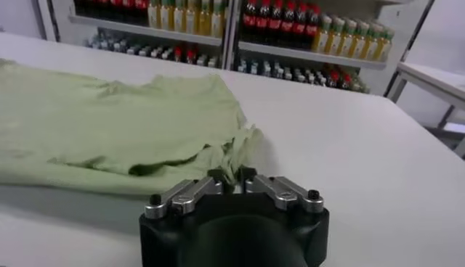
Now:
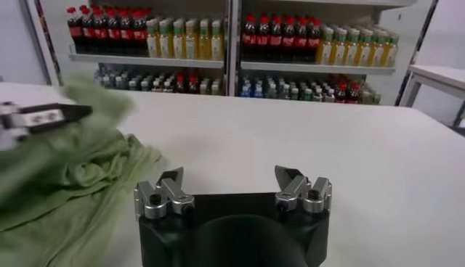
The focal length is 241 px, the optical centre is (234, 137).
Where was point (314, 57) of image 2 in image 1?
[311, 45]
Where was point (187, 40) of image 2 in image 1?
[188, 14]
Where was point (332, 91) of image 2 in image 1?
[324, 80]
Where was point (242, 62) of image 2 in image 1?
[240, 42]
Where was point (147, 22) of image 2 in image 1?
out of view
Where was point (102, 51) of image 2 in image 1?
[102, 16]
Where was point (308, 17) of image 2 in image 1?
[309, 4]
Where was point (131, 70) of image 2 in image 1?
[130, 38]
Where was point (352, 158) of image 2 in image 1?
[314, 129]
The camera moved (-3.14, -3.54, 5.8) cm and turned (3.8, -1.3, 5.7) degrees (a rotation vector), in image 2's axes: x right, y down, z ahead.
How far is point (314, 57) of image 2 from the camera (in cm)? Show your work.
Match in image 1: (311, 45)
Lens distortion: small
Corrected for the turn = (311, 45) rotated by (-3.8, 1.3, -5.7) degrees = (307, 55)
Shift in x = 307 − 314 = -7 px, too small to triangulate
Depth by eye ≈ 139.6 cm
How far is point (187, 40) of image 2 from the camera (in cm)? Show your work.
Match in image 1: (188, 14)
Lens distortion: small
Corrected for the turn = (188, 14) rotated by (-3.8, 1.3, -5.7) degrees = (184, 39)
Shift in x = 184 − 187 = -3 px, too small to triangulate
Depth by eye ≈ 133.0 cm
